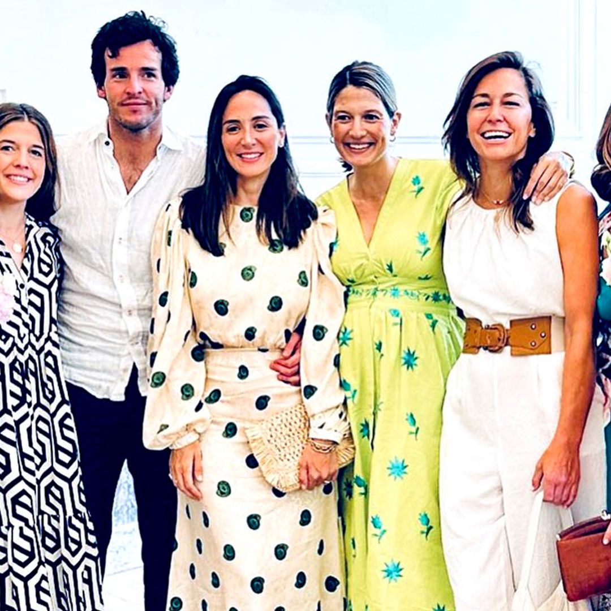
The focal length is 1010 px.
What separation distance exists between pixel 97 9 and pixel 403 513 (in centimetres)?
229

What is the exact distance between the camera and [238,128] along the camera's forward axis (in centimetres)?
227

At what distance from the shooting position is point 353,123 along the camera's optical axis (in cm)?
225

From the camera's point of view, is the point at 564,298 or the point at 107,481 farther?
the point at 107,481

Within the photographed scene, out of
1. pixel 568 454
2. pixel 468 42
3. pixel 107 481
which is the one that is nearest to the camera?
pixel 568 454

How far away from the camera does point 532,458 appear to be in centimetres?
205

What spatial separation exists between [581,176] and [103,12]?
193 centimetres

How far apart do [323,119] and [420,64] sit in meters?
0.43

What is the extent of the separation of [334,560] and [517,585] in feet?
1.50

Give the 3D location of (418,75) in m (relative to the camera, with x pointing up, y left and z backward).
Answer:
(0.88, -0.43, -3.86)

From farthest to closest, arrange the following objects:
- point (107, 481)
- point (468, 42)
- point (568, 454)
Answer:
point (468, 42) → point (107, 481) → point (568, 454)

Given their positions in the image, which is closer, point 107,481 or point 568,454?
point 568,454

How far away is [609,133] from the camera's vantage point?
2062mm

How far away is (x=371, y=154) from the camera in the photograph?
7.40 feet

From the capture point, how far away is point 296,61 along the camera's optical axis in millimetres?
3779

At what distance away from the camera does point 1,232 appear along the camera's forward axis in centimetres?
226

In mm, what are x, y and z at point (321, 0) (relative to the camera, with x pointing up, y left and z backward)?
(1145, -58, -3799)

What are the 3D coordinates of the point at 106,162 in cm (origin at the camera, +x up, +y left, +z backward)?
(34, 48, -242)

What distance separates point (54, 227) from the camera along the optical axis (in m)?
2.40

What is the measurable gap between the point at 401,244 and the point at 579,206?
40 cm

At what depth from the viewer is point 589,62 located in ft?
12.8

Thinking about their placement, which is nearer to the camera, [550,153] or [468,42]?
[550,153]

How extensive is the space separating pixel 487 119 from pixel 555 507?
80 centimetres
